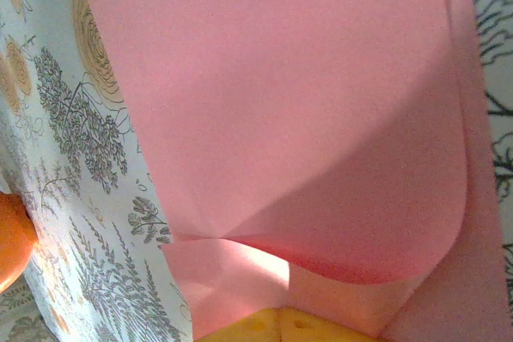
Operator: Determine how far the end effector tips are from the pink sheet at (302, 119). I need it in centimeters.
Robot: about 5.8 centimeters
